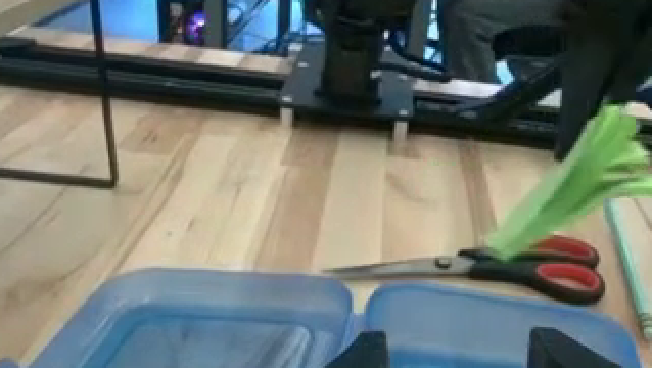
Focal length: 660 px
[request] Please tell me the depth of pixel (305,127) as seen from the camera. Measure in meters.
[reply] About 0.63 meters from the camera.
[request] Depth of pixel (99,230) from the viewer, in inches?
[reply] That's 18 inches.
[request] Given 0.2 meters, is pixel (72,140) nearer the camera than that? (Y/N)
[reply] N
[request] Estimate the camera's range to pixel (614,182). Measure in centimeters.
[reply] 28 centimeters, roughly.
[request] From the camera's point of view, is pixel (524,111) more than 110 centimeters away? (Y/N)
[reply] N
